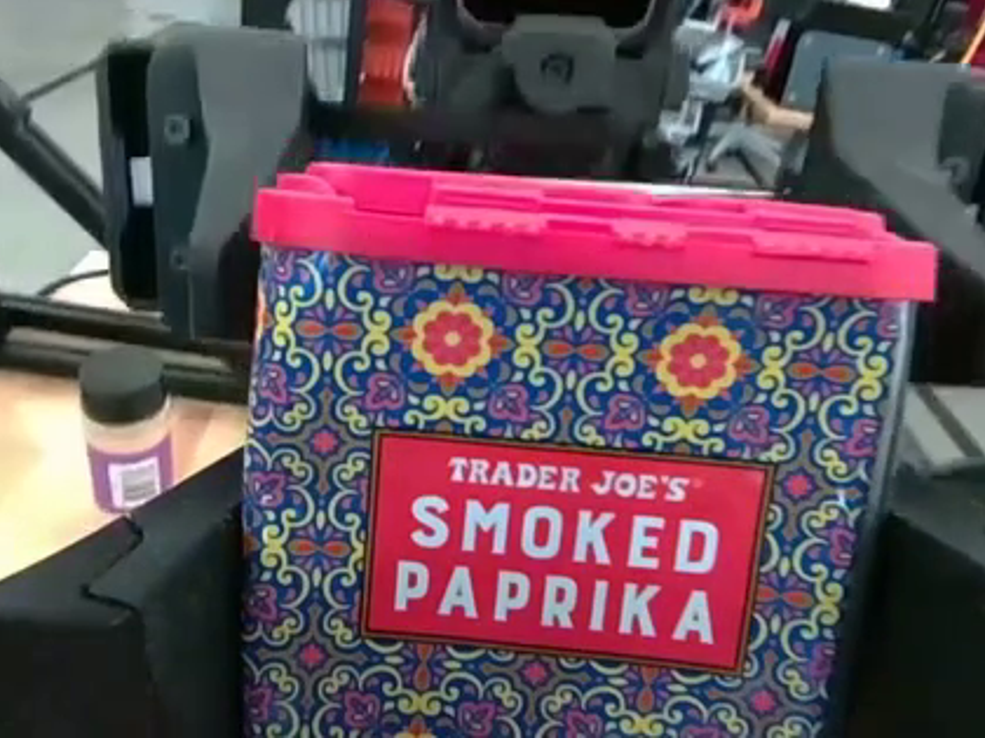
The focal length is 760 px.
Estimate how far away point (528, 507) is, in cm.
7.0
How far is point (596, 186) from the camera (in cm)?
8.2
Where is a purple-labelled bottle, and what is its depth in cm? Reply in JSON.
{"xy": [125, 397], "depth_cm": 40.0}
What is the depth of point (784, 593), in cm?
7.0
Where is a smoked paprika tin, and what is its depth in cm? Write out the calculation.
Location: (578, 366)
Endpoints: (247, 448), (885, 472)
Size in the image = sqrt((885 - 247)^2 + (472 - 448)^2) = 638 px
True size: about 5.9 cm
Depth = focal length * true size / size in the image = 760 * 5.9 / 638 = 7.0 cm
